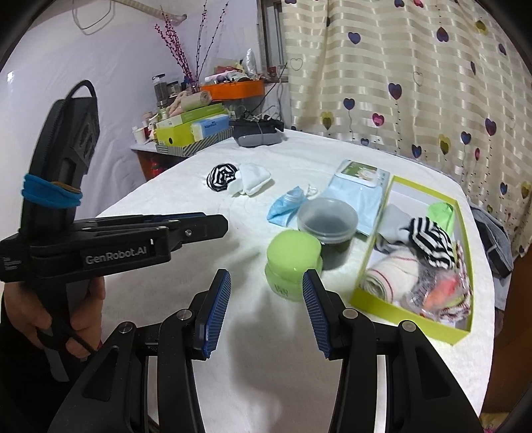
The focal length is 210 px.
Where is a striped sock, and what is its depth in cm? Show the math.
Location: (221, 177)
Edges: (210, 189), (232, 164)
Apparent span = √((232 - 210)² + (189 - 164)²) = 33 px
True span ≈ 6.7 cm
Depth = focal length · true span / apparent span = 210 · 6.7 / 33 = 42.6 cm
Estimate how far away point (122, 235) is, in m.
0.080
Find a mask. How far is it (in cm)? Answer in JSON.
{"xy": [288, 207], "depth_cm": 28.3}
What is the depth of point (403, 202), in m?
0.319
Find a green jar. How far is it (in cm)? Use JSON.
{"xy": [294, 260], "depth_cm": 17.8}
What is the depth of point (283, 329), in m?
0.183
